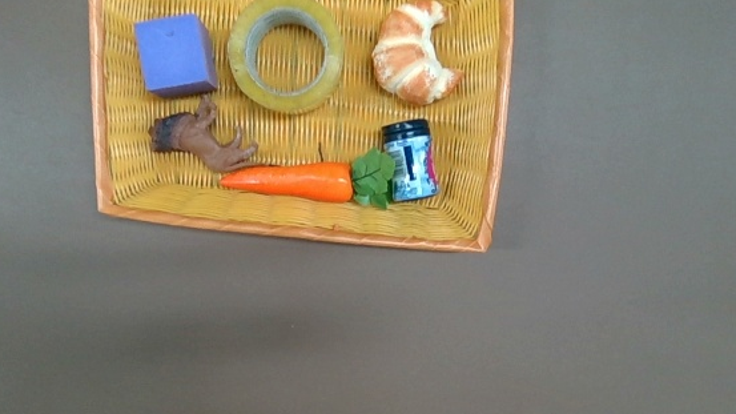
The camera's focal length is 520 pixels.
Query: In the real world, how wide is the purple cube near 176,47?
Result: For the purple cube near 176,47, the width is 6.7 centimetres.
